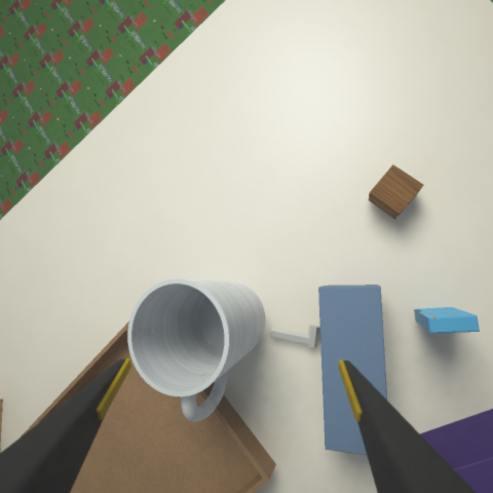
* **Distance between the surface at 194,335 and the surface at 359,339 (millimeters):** 146 millimeters
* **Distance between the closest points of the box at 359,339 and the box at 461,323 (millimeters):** 26 millimeters
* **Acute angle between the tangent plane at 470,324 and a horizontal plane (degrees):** 0 deg
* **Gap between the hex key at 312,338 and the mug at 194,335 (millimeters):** 8 millimeters
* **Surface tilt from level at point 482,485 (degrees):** 0 deg
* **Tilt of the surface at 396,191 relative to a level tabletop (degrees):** 0 deg
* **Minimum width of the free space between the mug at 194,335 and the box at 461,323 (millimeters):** 120 millimeters
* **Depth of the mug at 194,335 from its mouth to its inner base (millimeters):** 91 millimeters
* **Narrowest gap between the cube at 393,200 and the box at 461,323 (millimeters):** 73 millimeters
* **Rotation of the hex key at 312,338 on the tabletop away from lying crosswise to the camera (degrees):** 8 deg
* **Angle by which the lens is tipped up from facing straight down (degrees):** 20 deg
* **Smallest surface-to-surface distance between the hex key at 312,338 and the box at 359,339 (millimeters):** 5 millimeters
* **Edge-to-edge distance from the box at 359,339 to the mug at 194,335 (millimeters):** 52 millimeters
